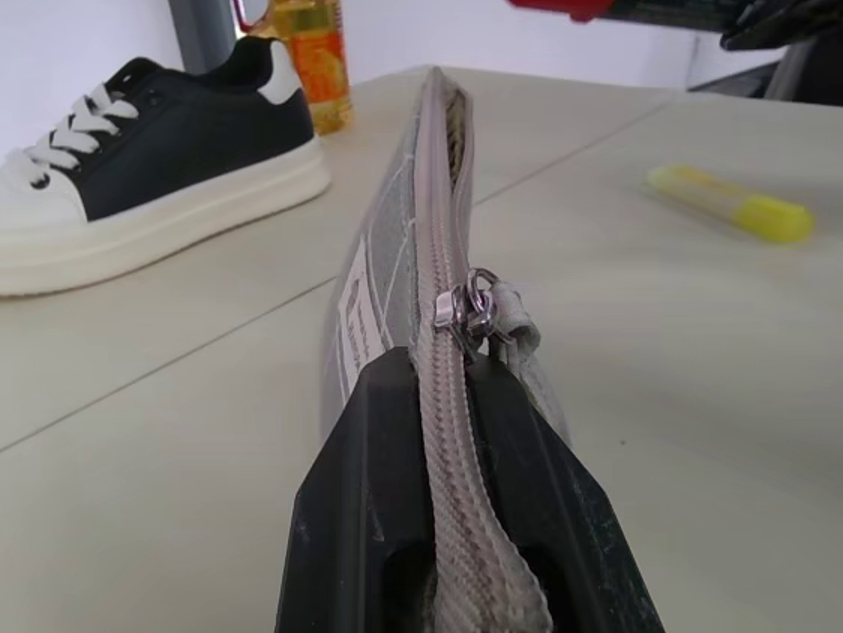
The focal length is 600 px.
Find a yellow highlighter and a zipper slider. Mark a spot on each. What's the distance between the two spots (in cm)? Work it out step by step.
Yellow highlighter: at (780, 222), depth ≈ 32.7 cm
Zipper slider: at (467, 312), depth ≈ 8.0 cm
Gap across the image ≈ 22.2 cm
Depth gap = 32.7 - 8.0 = 24.7 cm
Straight-line distance = √(gap across the image² + depth gap²) = √(22.2² + 24.7²) = 33.2 cm
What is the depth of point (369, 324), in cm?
11.9
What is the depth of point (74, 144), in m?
0.340
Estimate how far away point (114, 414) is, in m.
0.249
